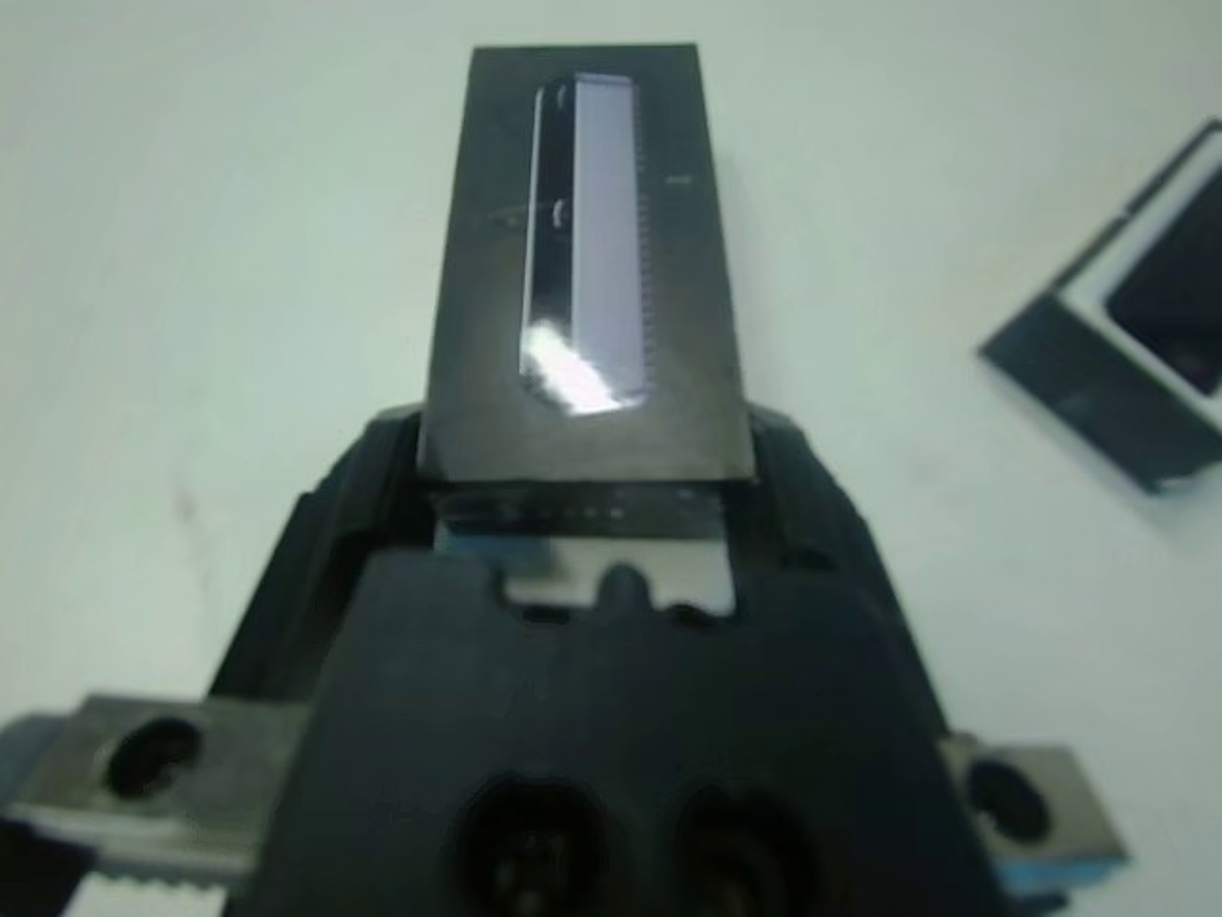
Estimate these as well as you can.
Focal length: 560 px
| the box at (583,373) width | 50 mm |
